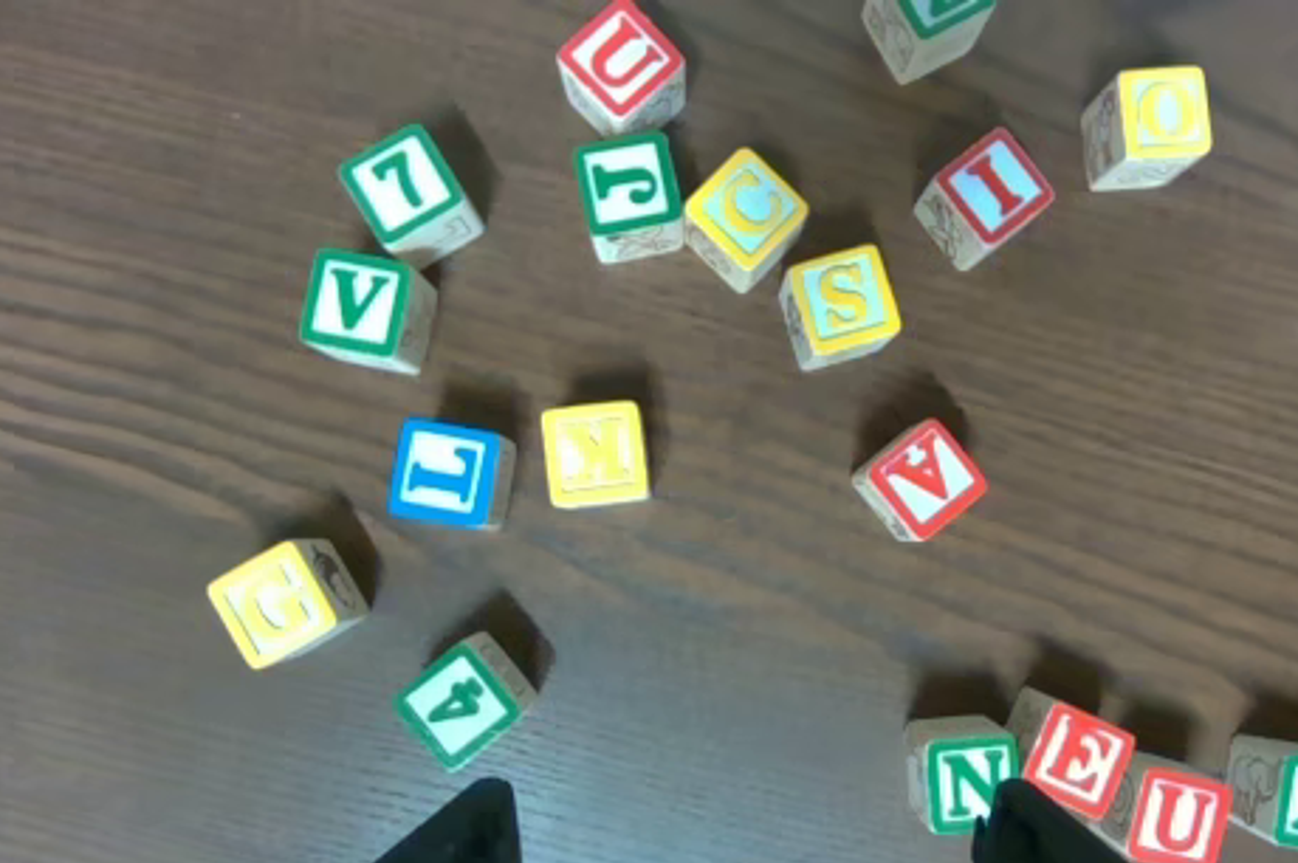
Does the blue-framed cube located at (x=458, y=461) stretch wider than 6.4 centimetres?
No
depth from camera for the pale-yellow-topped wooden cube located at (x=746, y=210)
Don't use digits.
Twenty-nine centimetres
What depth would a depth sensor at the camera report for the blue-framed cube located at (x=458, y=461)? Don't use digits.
Twenty-eight centimetres
